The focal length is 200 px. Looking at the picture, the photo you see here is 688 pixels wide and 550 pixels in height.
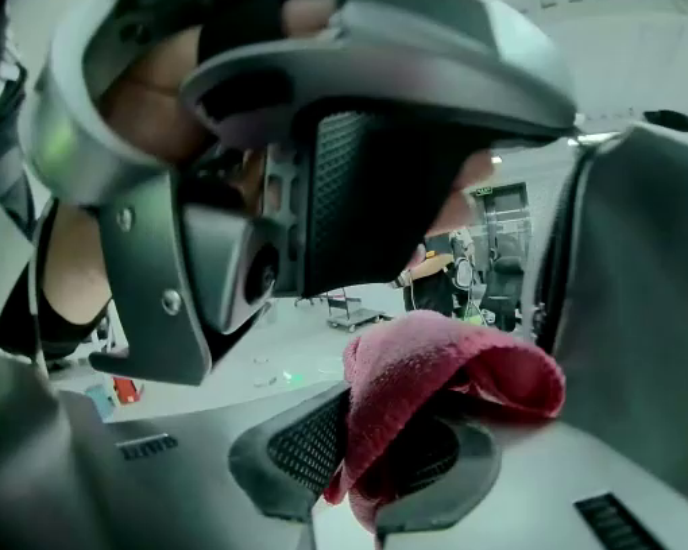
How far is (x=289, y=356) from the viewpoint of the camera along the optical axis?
2.548 meters

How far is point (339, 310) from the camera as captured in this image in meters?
3.494

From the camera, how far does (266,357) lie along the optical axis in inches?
100.20

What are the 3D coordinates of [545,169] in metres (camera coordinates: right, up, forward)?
(3.927, 2.175, 2.688)

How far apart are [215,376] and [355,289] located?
301.9 centimetres

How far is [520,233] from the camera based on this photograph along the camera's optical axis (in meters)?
3.609

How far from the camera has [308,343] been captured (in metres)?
2.951

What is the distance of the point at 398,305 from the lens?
3526 mm

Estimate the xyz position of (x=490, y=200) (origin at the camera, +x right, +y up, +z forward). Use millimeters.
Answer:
(3459, 1839, 4038)

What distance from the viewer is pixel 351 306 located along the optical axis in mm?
4208

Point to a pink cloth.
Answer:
[440,368]

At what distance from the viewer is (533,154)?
97.70 inches

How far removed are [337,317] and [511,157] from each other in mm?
4382

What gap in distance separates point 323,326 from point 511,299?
9.605 ft
